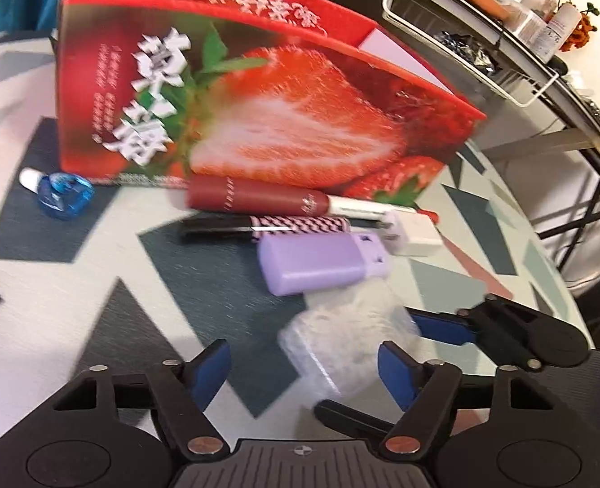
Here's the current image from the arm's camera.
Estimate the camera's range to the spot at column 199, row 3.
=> 12.8 centimeters
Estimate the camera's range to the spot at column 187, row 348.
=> 16.1 centimeters
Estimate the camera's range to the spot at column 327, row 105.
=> 19.9 centimeters
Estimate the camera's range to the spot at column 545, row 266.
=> 43.3 centimeters
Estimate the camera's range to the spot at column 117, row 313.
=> 15.5 centimeters
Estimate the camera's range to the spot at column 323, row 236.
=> 22.1 centimeters
